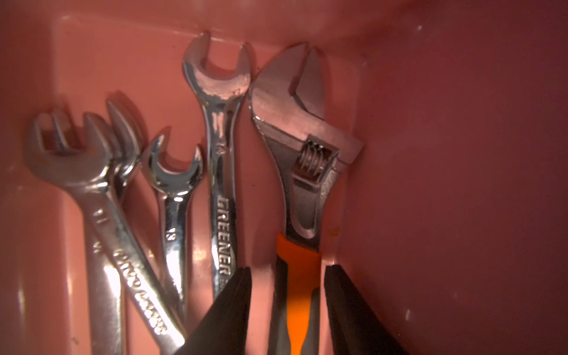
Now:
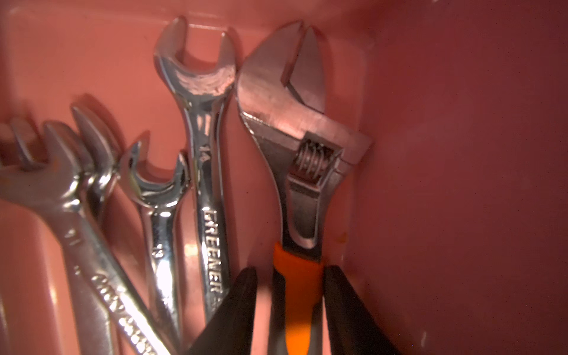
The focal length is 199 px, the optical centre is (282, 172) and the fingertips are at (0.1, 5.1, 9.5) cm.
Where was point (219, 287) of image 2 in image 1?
[227, 269]
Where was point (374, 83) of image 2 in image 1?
[366, 96]
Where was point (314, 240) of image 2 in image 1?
[314, 231]
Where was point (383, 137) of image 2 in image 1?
[373, 142]
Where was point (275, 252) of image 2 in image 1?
[279, 241]
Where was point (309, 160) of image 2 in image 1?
[311, 160]
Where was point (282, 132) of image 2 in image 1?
[288, 134]
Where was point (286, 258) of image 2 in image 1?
[288, 246]
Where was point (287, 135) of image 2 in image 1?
[292, 137]
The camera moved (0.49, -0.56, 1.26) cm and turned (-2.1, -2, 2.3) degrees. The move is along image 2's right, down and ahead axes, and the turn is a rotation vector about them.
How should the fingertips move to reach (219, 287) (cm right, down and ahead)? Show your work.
In image 1: (227, 269)
Lens distortion: small
With the camera's turn undone = (227, 269) rotated by (2.1, 2, -2.3) degrees = (239, 261)
Parallax in y = 261 - 287 = -26 px
Pixels from centre = 261 - 172 = 89 px
Depth = (focal length * move down - pixels from centre * move ahead) / parallax = (199 * (-0.56) - 89 * 1.26) / (-26) = (-111.44 - 112.14) / (-26) = -223.58 / (-26) = 8.6 cm
Right of the camera: about -2.7 cm
Down from the camera: about 4.7 cm
Offset = (right, down, depth) - fingertips = (-2.7, 4.7, 8.6) - (0.1, 5.1, 9.5) = (-2.8, -0.4, -0.9) cm
Would closing now pinch that exact spot? maybe
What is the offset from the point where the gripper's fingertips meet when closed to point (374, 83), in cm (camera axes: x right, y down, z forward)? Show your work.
In image 1: (366, 96)
Lens distortion: small
With the camera's turn undone = (366, 96) rotated by (2.1, 2, -2.3) degrees = (372, 83)
Parallax in x = 372 - 374 = -2 px, too small to triangulate
Depth by eye: about 8.6 cm
Right of the camera: about 4.0 cm
Down from the camera: about -3.5 cm
Offset = (right, down, depth) - fingertips = (4.0, -3.5, 8.6) - (0.1, 5.1, 9.5) = (3.9, -8.6, -0.9) cm
Would closing now pinch that exact spot? no
